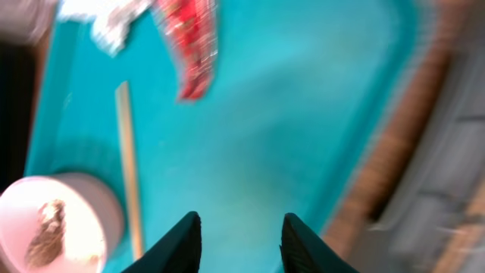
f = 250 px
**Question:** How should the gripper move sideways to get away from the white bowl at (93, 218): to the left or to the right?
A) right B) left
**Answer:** A

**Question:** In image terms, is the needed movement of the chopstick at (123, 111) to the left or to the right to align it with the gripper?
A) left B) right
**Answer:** B

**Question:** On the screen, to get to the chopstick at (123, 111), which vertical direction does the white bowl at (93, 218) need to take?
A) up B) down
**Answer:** A

